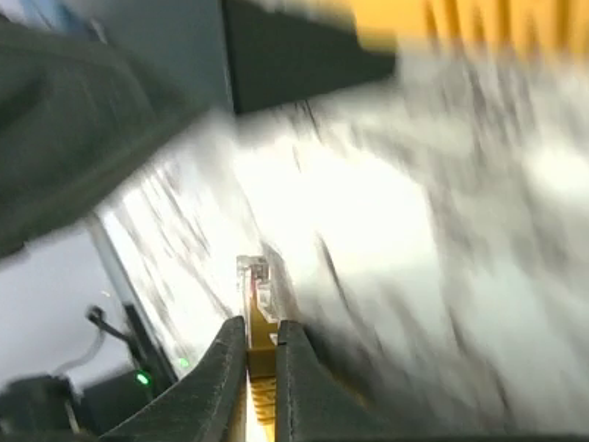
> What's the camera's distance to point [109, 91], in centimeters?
12.7 centimeters.
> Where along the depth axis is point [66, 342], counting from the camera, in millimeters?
774 millimeters.
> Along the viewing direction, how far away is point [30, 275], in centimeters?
70.0 centimeters.
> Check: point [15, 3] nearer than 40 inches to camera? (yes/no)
Yes.
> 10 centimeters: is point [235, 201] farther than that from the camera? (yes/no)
Yes.
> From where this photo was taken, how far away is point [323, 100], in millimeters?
76 millimeters.
